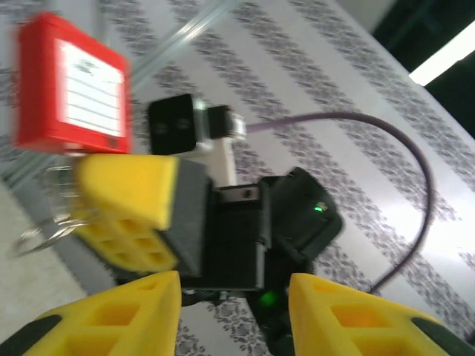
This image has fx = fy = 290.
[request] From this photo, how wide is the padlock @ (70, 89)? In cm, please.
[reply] 4.2
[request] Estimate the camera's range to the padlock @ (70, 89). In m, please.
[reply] 0.103
